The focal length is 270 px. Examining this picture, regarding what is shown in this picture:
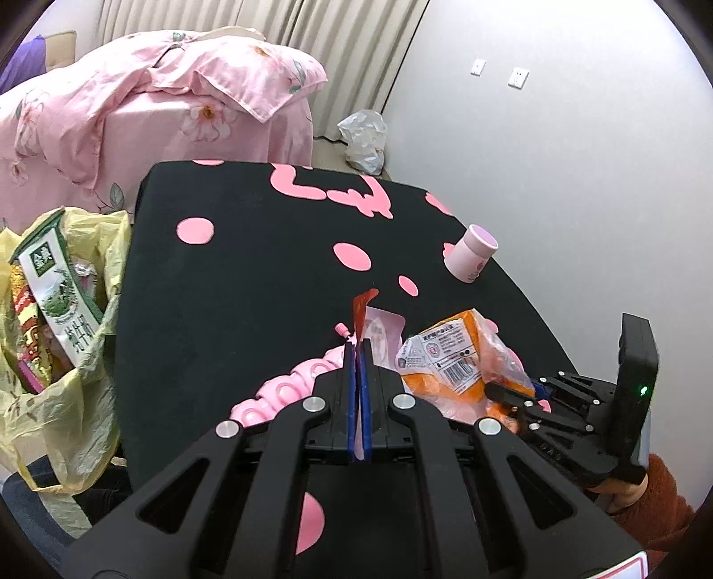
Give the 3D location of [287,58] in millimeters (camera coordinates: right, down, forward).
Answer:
(-124, -426, 373)

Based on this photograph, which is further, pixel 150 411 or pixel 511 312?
pixel 511 312

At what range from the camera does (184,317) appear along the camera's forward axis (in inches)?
6.76

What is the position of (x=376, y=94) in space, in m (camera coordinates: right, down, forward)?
(0.188, -1.562, 1.845)

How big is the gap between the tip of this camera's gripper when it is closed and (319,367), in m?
0.045

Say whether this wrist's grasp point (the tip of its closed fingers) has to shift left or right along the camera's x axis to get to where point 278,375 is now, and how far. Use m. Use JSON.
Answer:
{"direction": "left", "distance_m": 0.050}

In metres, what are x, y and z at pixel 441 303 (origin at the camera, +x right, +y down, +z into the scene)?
(0.101, 0.021, 0.303)

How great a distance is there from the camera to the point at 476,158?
0.976 metres

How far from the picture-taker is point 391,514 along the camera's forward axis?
127 mm

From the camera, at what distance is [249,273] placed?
224 mm

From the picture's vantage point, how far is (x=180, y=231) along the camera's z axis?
224 millimetres

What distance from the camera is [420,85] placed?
1401mm

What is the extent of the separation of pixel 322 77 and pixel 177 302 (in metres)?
0.711

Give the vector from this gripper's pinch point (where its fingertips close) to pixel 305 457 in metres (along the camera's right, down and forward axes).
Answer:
(-0.012, 0.011, -0.070)

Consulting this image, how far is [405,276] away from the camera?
309 millimetres

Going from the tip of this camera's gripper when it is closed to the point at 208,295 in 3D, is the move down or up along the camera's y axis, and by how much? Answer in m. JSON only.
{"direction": "up", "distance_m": 0.026}

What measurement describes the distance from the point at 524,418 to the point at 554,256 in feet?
2.263

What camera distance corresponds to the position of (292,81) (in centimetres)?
39.3

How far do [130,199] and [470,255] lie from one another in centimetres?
63.8

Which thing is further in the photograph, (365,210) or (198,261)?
(365,210)

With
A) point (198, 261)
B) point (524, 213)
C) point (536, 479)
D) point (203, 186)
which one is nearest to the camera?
point (536, 479)

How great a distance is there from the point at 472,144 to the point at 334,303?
1.111 m

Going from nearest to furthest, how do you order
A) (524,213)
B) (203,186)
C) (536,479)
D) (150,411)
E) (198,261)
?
(536,479)
(150,411)
(198,261)
(203,186)
(524,213)

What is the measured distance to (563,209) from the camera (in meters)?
0.604

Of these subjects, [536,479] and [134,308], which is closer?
[536,479]

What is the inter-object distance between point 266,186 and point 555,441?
406mm

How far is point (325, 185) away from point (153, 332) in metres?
0.318
